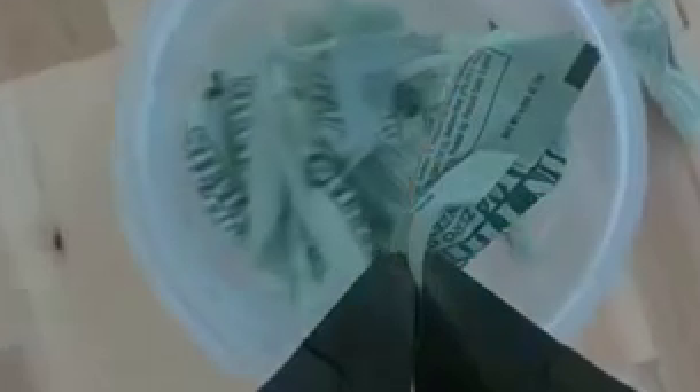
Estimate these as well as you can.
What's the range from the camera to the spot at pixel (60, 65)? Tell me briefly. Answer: The camera sees the spot at pixel (60, 65) at a depth of 21.7 cm.
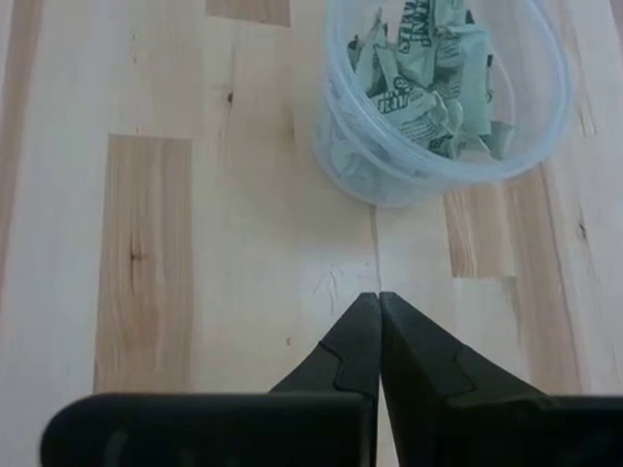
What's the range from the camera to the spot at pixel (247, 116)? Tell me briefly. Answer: The camera sees the spot at pixel (247, 116) at a depth of 22.5 cm.
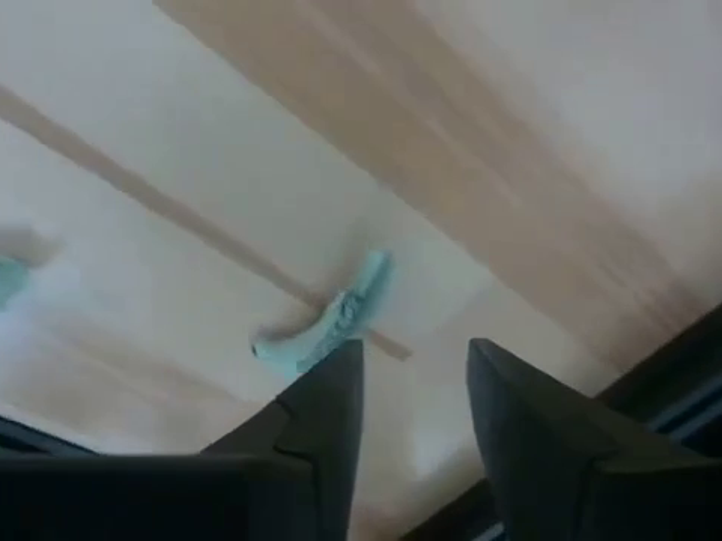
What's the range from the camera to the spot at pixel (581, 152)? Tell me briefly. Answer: The camera sees the spot at pixel (581, 152) at a depth of 13.4 cm.
